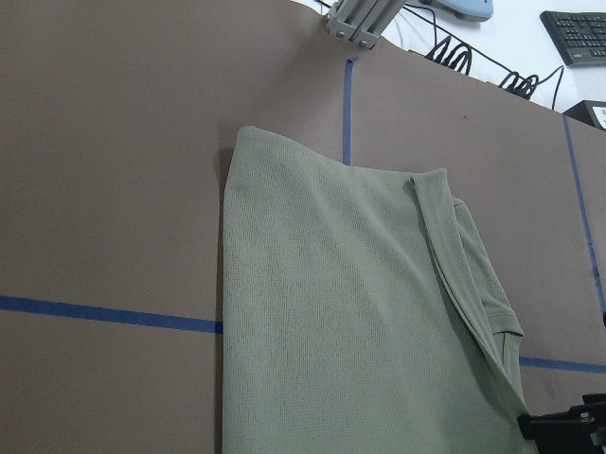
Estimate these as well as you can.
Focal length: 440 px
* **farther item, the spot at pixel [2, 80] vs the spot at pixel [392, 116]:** the spot at pixel [392, 116]
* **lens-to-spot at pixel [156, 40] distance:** 44.5 centimeters
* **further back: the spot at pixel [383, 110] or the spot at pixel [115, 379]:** the spot at pixel [383, 110]
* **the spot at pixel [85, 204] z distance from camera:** 36.4 centimeters
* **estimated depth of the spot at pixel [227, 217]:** 41.1 centimeters
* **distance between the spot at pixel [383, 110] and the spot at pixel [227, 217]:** 26.0 centimeters
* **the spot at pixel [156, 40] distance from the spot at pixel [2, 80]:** 14.6 centimeters
